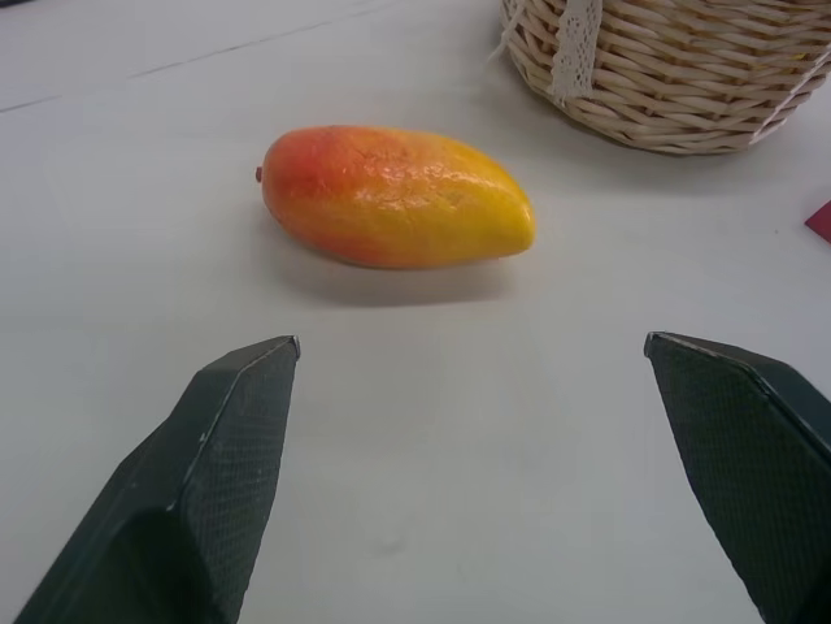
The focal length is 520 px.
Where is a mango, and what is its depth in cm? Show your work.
Position in the image: (384, 198)
Opposite edges: (262, 190), (530, 206)
Span in the image = √((530 − 262)² + (206 − 190)²) = 268 px
True span ≈ 10.7 cm
Distance from the camera = focal length × true span / span in the image = 520 × 10.7 / 268 = 20.8 cm
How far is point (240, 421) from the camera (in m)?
0.071
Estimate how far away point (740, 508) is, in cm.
7.3
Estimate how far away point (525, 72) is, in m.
0.305
